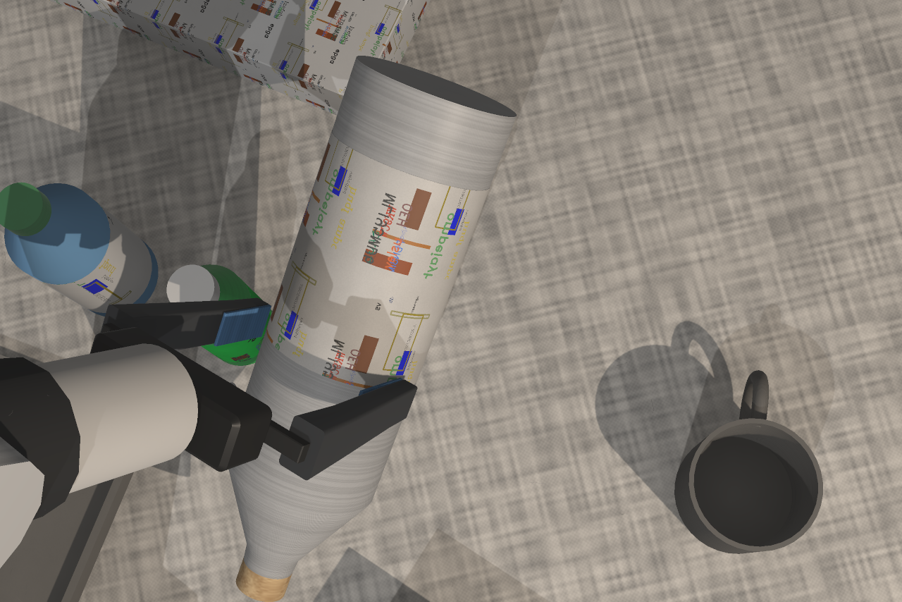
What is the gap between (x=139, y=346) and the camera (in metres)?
0.497

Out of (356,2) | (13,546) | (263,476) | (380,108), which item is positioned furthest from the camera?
(356,2)

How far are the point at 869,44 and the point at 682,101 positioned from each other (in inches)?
5.65

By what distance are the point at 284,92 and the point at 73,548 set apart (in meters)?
0.363

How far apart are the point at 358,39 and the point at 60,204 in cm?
24.3

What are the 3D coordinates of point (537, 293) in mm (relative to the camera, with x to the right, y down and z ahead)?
(62, -5, 833)

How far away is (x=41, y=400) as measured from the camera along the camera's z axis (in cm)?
41.9

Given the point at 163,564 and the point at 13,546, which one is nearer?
the point at 13,546

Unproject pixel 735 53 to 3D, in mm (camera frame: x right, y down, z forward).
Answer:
(211, -183, 864)

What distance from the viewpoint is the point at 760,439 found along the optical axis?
0.778 metres

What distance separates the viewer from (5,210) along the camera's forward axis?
699 mm

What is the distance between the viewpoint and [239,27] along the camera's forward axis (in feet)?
2.763

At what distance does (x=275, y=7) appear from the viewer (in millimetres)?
844

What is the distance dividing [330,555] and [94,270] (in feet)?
0.817

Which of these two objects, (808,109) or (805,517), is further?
(808,109)

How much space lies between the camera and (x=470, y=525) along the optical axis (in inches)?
31.48

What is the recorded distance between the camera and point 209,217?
2.838ft
